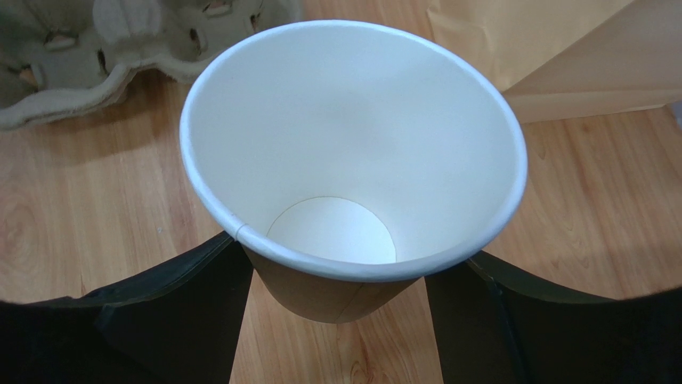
Query: Where along the depth axis is the paper bag at (560, 48), counting from the camera (centimeters)?
Result: 17.2 cm
Query: how far between the grey pulp cup carrier at (80, 56) and the surface at (57, 244)
In centimeters, please.
Result: 12.9 cm
Query: Tell me which of the surface at (351, 152) and the surface at (48, 196) is more distant from the lens.
Result: The surface at (48, 196)
Query: What's the camera depth reading for the grey pulp cup carrier at (80, 56) (centimeters)?
Result: 23.7 cm
Query: In this picture, how far from the camera is the surface at (624, 95) (centimeters)?
Result: 25.3 cm
